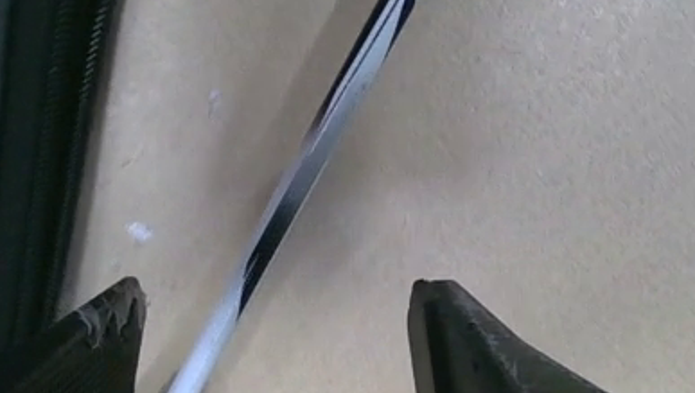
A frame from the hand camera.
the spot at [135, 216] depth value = 18.0 cm.
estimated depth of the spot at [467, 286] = 18.9 cm.
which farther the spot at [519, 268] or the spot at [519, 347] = The spot at [519, 268].
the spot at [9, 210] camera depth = 16.6 cm.
